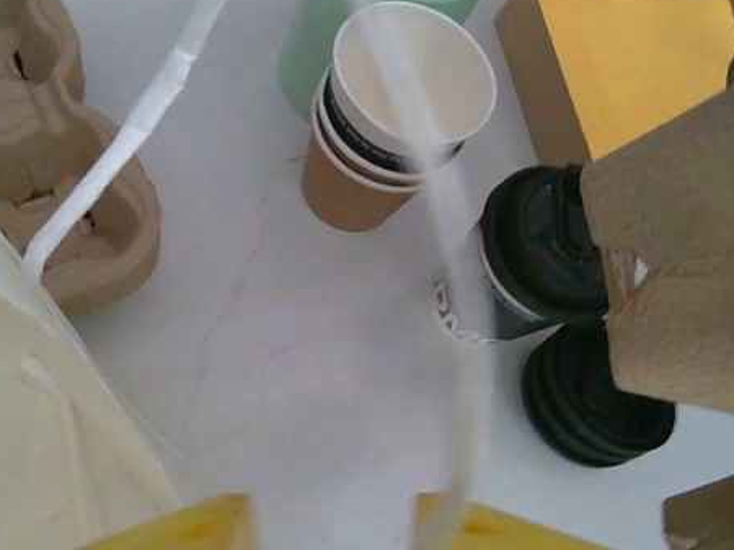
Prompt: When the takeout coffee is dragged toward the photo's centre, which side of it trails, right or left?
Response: right

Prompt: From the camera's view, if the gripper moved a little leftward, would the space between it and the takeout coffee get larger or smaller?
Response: larger

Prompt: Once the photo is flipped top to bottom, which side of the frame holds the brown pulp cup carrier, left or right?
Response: right

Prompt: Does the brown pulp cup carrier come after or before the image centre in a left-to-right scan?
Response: after

